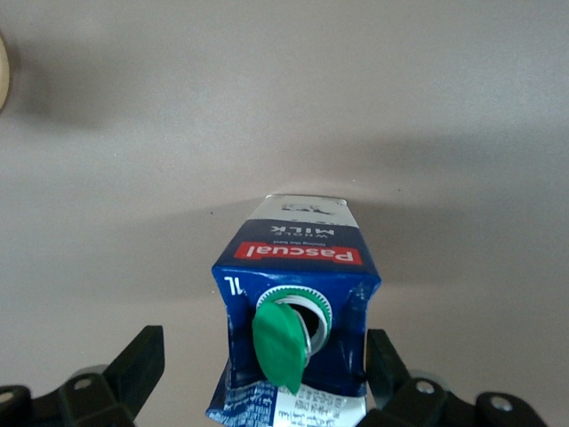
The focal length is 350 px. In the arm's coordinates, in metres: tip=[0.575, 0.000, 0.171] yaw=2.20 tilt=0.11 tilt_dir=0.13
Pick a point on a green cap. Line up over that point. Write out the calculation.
Green cap: pixel (279, 338)
Where the gripper would land: (265, 347)
Error right in the picture ≈ 0.009 m
Error up in the picture ≈ 0.023 m
Picture right, in the arm's axes = (cos(yaw), sin(yaw)) = (cos(2.20), sin(2.20)) = (-0.589, 0.808)
Picture up, in the arm's axes = (-sin(yaw), cos(yaw)) = (-0.808, -0.589)
Move = error right * picture right + error up * picture up = 0.009 * (-0.589, 0.808) + 0.023 * (-0.808, -0.589) = (-0.024, -0.006) m
New position = tip + move = (0.575, 0.000) + (-0.024, -0.006) = (0.551, -0.006) m
Length of the move = sqrt((-0.024)^2 + (-0.006)^2) = 0.025 m
Lined up before the move (within 0.02 m)? 0.025 >= 0.02, so no
